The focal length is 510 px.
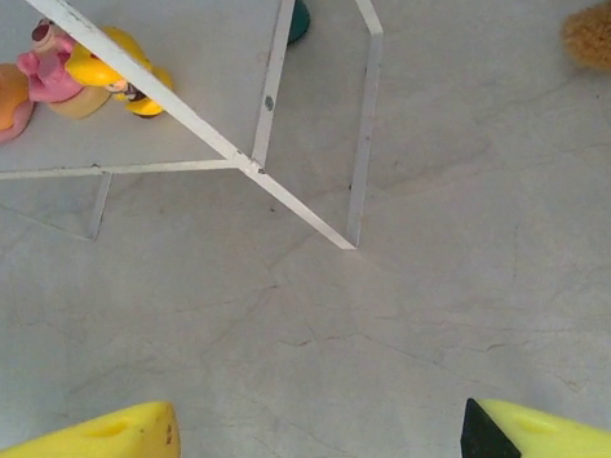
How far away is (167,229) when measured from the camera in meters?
0.485

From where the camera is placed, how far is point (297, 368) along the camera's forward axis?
1.274 feet

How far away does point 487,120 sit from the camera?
38.8 centimetres

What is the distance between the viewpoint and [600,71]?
36.4 cm

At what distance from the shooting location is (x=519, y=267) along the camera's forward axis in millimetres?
345

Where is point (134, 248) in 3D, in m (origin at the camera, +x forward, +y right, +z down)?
(0.495, -0.166, 0.019)

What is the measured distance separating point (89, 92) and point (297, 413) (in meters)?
0.264

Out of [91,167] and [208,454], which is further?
[208,454]

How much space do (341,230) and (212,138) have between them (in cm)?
19.1

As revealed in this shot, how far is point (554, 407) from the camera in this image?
0.311 m

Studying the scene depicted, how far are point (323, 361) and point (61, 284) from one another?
301 millimetres

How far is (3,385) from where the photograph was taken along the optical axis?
510mm

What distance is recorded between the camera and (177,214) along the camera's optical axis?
485 millimetres

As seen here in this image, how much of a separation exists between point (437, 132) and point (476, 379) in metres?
0.190

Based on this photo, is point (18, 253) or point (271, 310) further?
point (18, 253)

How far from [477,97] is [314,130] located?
0.139m

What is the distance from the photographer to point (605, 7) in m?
0.353

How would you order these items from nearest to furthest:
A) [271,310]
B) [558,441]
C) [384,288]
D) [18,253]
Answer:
1. [558,441]
2. [384,288]
3. [271,310]
4. [18,253]

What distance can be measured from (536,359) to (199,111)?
26.0cm

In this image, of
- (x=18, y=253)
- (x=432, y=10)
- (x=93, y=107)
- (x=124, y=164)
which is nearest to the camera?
(x=124, y=164)

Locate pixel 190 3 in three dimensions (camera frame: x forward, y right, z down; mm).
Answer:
(317, -71, -141)

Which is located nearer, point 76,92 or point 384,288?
point 76,92

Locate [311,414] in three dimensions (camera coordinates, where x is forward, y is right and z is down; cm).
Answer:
(37.2, 0.5, 13.7)
